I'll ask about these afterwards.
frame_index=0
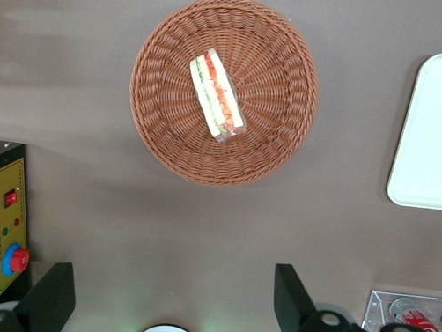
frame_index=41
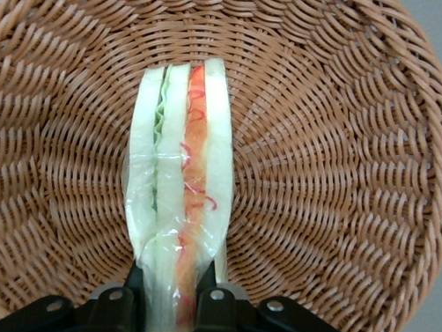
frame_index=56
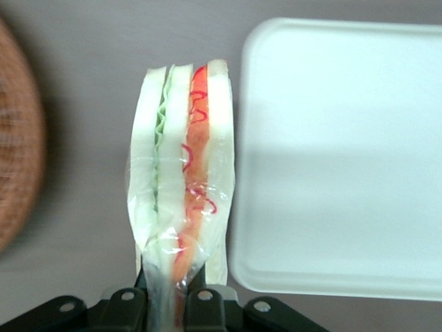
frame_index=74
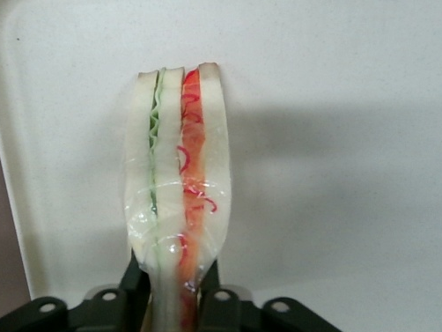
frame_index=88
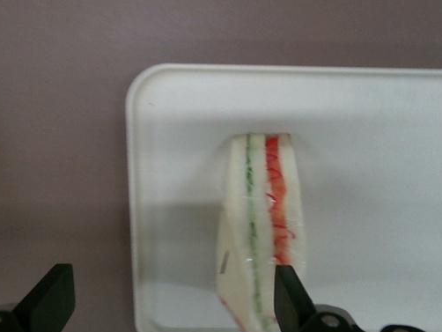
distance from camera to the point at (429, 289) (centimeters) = 33.5
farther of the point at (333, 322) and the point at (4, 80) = point at (4, 80)
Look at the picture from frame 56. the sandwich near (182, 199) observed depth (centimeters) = 14.0
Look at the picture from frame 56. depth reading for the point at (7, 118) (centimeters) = 30.2
